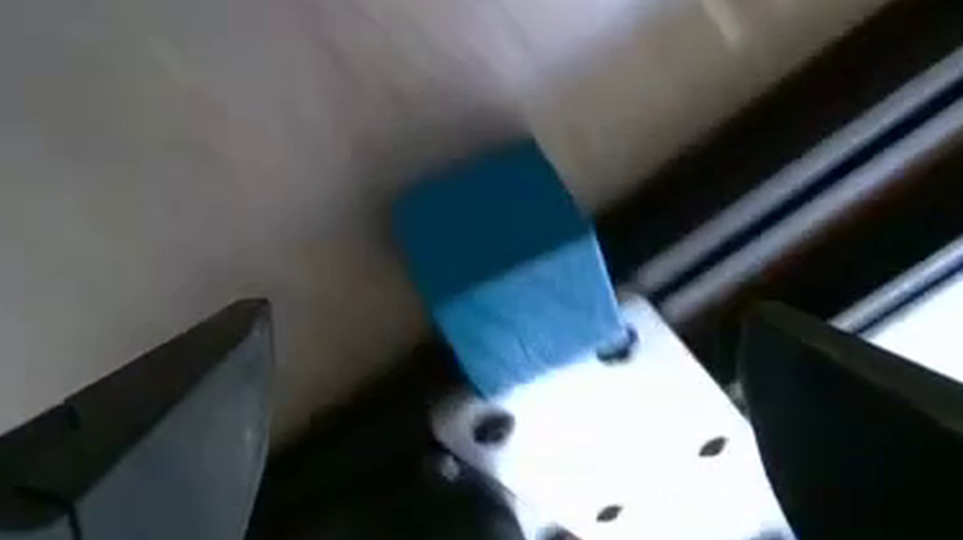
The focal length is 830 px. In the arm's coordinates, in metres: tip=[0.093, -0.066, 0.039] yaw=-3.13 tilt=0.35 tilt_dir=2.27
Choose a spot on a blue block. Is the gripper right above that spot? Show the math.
Blue block: pixel (493, 231)
Where the gripper would land: (433, 168)
Offset right in the image ≈ 0.007 m
Offset up in the image ≈ -0.003 m
Image right, in the arm's axes = (cos(yaw), sin(yaw)) = (cos(-3.13), sin(-3.13)) = (-1.000, -0.012)
Image up, in the arm's axes = (-sin(yaw), cos(yaw)) = (0.012, -1.000)
Move = offset right * image right + offset up * image up = 0.007 * (-1.000, -0.012) + (-0.003) * (0.012, -1.000) = (-0.007, 0.003) m
Target = tip + move = (0.093, -0.066) + (-0.007, 0.003) = (0.086, -0.063) m
Distance to move = sqrt((-0.007)^2 + 0.003^2) = 0.008 m
Lined up (within 0.02 m)? 0.008 < 0.02, so yes
